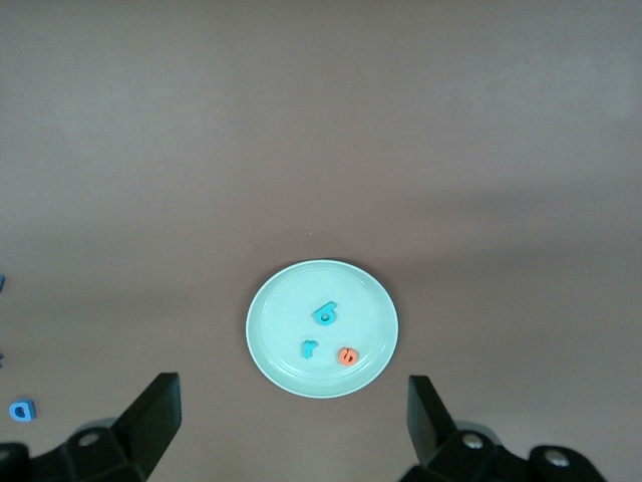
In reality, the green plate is 19.9 cm wide.
